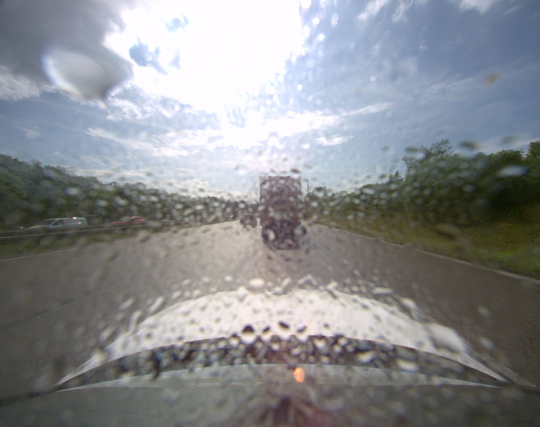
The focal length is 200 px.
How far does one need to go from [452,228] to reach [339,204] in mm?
34295

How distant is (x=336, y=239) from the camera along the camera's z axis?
11851 millimetres

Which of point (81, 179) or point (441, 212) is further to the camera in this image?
point (81, 179)

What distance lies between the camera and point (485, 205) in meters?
13.2

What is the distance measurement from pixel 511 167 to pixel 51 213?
193 ft

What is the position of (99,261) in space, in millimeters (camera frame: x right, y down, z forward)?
(-5876, 1622, 6821)

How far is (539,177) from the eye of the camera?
466 inches

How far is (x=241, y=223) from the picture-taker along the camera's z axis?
75.8 ft

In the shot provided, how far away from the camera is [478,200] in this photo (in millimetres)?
13177

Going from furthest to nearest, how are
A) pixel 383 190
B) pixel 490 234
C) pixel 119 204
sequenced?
pixel 119 204, pixel 383 190, pixel 490 234

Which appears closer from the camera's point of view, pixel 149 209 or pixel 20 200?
pixel 20 200

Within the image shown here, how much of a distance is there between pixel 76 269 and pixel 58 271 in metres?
0.42

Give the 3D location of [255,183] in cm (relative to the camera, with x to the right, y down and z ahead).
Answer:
(-111, -177, 1260)

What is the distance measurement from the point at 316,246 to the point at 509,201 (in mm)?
14117

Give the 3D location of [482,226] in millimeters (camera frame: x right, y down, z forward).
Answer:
(12941, 860, 12528)

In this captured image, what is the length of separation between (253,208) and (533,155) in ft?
57.3

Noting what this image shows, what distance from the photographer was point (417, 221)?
18329 mm

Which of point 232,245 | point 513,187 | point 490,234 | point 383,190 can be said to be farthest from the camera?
point 383,190

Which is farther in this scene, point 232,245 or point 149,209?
point 149,209

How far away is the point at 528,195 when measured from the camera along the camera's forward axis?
1250 cm

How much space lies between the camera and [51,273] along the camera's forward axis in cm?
544

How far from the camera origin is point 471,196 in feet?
47.1

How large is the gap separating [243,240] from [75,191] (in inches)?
1919
